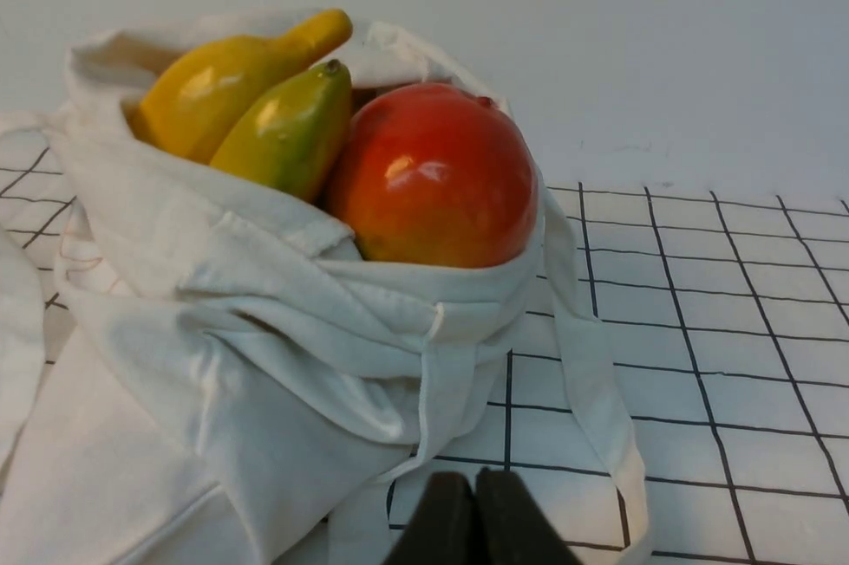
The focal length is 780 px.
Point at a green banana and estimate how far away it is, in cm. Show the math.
Location: (290, 130)
Edges: (255, 103), (342, 148)
Size in pixels = √((342 - 255)² + (148 - 103)²) = 98 px
Actual size ≈ 2.7 cm
Distance = focal length × actual size / size in pixels = 780 × 2.7 / 98 = 21.5 cm
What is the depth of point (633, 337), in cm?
41.1
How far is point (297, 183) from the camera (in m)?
0.224
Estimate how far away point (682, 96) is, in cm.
51.8
